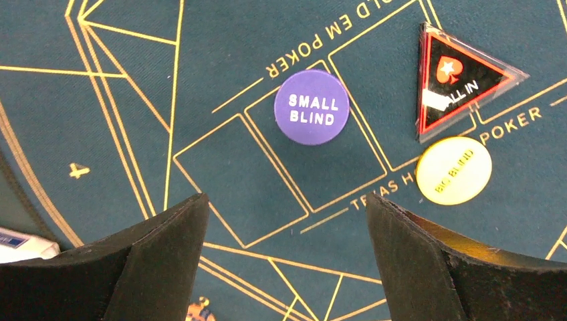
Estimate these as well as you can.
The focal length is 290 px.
**Question:** Tell me the distance between the camera and the purple-blue disc located at (311, 107). In cm, please.
**Answer:** About 18.4 cm from the camera.

**Question:** Can you tell how far the chip located at (453, 170) is from the camera in cm?
**Answer:** About 19.3 cm.

**Question:** Can you tell whether the purple-blue disc located at (311, 107) is broader than 10 cm?
**Answer:** nope

**Question:** How much jaw opening does the chip located at (453, 170) require in cm?
**Answer:** 5.0 cm, roughly.

